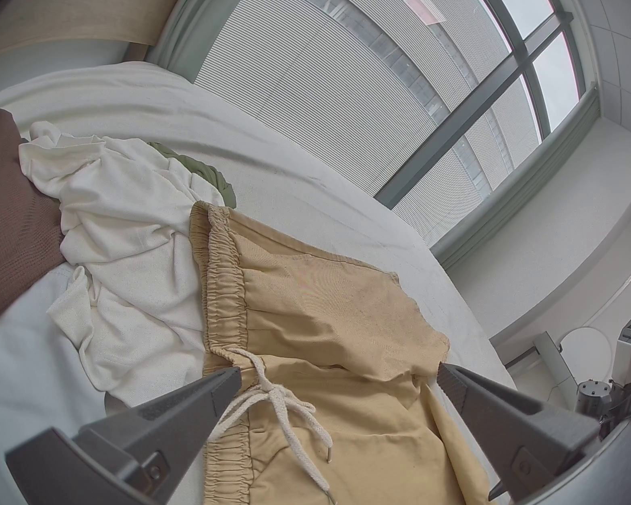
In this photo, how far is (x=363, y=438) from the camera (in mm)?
162

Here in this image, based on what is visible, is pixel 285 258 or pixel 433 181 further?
pixel 433 181

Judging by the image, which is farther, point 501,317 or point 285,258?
point 501,317

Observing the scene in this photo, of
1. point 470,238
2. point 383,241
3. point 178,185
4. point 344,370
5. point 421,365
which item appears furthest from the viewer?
point 470,238

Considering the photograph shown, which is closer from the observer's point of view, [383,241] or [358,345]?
[358,345]

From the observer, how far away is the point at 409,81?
941 millimetres

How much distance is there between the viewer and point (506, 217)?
142.9 centimetres

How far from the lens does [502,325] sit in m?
1.307

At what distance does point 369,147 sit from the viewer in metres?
1.191

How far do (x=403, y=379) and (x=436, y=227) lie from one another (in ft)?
5.467

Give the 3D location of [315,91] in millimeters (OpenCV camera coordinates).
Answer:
(-18, -838, 934)

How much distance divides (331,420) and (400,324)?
0.252 meters

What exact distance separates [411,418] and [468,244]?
1.905 meters

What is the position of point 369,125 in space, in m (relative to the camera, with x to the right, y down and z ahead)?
(0.303, -0.751, 1.100)

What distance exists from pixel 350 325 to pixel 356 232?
318mm

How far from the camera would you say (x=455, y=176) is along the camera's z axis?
1288mm

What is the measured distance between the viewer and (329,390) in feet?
0.577

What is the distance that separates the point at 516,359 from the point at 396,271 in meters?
2.343

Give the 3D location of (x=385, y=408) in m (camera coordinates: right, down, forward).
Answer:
(0.076, 0.177, 0.190)

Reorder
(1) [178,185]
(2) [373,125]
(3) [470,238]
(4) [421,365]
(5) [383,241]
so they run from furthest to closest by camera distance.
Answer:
1. (3) [470,238]
2. (2) [373,125]
3. (5) [383,241]
4. (4) [421,365]
5. (1) [178,185]

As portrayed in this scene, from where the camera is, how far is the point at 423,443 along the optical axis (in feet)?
0.578

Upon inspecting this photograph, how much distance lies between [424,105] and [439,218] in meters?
0.880

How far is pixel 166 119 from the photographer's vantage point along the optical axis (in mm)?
358
